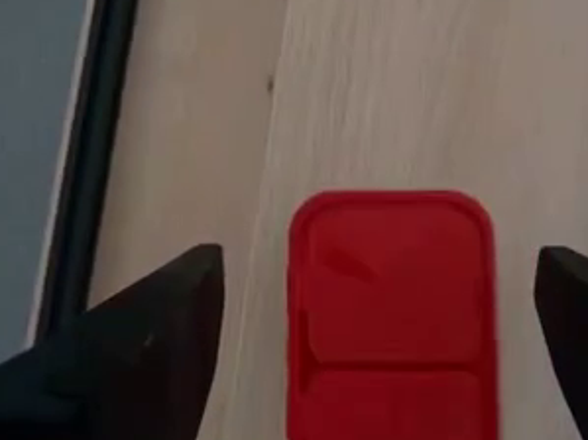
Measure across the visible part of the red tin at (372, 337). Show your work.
True size ~ 4.5 cm
Endpoints: (290, 337), (494, 337)
Size in pixels = 494 - 290 = 204 px
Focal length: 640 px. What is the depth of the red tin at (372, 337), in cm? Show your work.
Depth = focal length * true size / size in pixels = 640 * 4.5 / 204 = 14.1 cm
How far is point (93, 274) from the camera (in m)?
0.37
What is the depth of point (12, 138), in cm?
122.3
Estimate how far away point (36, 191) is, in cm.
121.0
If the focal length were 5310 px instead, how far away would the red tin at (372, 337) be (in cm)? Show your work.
Depth = focal length * true size / size in pixels = 5310 * 4.5 / 204 = 117.1 cm
